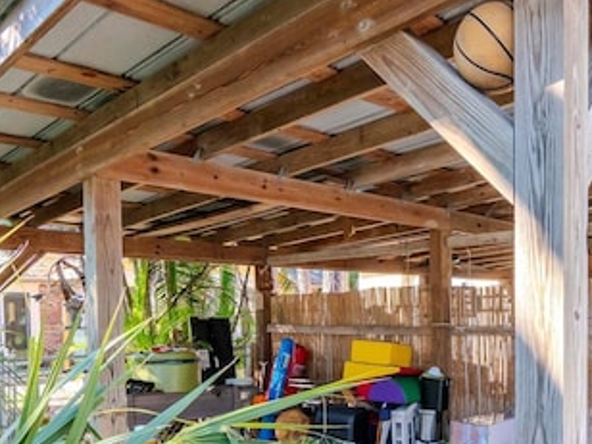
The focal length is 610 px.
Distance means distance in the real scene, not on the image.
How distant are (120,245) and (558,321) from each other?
2.91m

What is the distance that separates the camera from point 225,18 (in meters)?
2.49

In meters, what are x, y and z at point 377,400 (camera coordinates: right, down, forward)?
(0.77, 1.68, 5.54)

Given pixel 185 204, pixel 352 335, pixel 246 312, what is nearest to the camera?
pixel 185 204

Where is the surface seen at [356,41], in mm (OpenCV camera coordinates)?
(211, -588, 2103)

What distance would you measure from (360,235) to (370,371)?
2.04 m

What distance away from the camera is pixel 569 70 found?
159 centimetres

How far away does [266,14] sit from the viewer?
2.35 m

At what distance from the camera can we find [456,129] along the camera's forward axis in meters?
1.85

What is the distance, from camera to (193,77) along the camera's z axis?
2.73 metres

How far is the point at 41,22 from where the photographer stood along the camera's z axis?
7.66ft

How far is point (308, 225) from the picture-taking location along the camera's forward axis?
7015mm

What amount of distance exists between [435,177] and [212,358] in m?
4.35

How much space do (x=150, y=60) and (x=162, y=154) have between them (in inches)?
37.1

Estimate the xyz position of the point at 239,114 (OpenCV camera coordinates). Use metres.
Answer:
(-0.29, -0.57, 3.50)

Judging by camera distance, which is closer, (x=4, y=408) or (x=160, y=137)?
(x=4, y=408)

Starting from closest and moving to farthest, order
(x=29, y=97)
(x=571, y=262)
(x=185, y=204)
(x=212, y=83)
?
(x=571, y=262) < (x=212, y=83) < (x=29, y=97) < (x=185, y=204)

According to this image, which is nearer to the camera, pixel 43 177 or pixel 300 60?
pixel 300 60

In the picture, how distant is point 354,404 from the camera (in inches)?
230

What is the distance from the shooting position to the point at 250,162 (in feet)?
14.5

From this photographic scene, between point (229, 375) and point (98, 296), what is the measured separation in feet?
16.0

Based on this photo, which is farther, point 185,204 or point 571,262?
point 185,204

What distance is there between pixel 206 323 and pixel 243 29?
20.6 ft
